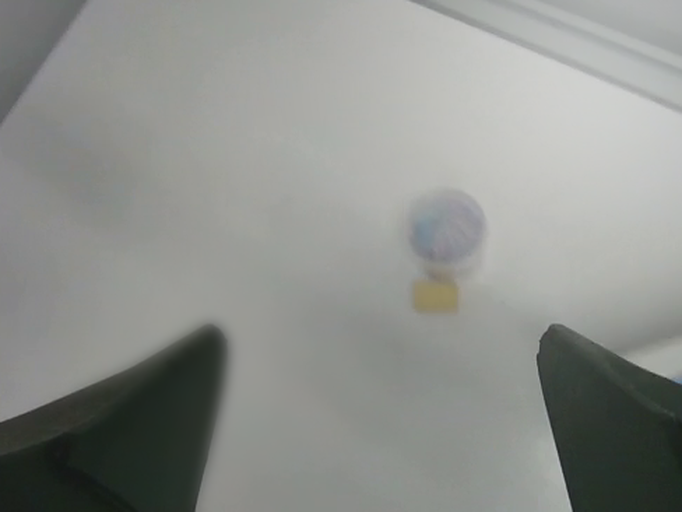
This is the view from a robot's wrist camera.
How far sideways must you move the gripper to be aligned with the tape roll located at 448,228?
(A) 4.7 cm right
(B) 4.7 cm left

A

